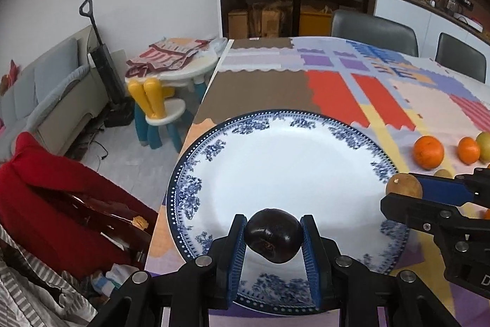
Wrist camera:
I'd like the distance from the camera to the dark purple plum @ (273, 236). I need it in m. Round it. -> About 0.10 meters from the camera.
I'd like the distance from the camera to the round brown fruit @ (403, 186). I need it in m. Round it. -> About 0.13 meters from the camera.
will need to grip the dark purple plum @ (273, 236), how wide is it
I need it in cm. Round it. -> That'd be about 3 centimeters.
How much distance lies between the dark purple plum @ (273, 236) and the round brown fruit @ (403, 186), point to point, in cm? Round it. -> Roughly 9 centimeters in a straight line.
